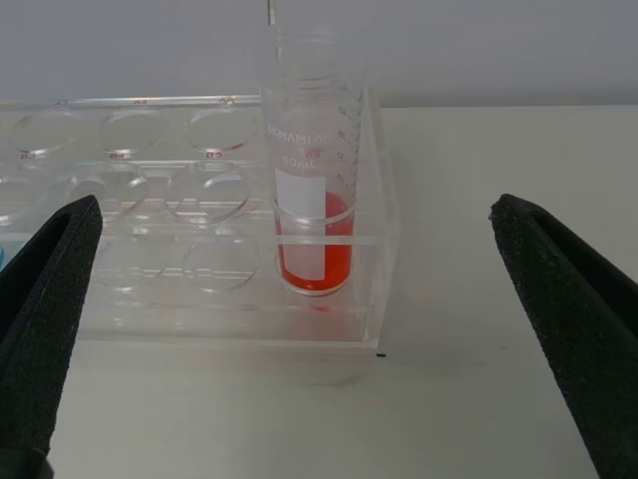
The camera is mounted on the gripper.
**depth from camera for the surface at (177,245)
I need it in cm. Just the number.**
24.3

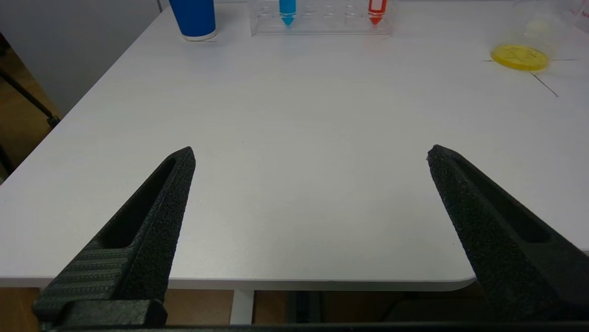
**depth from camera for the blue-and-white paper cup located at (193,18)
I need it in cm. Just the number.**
47.9

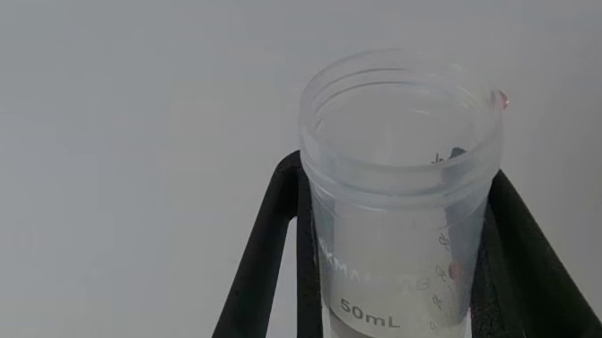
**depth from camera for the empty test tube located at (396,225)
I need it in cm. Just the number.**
9.9

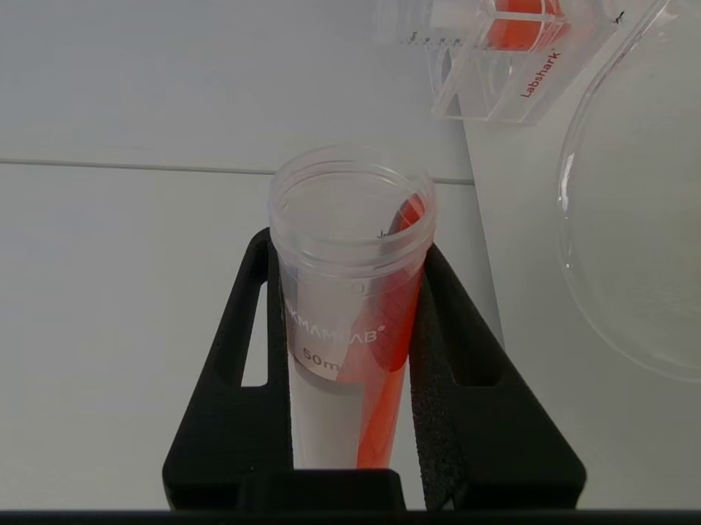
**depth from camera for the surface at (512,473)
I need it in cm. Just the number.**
6.6

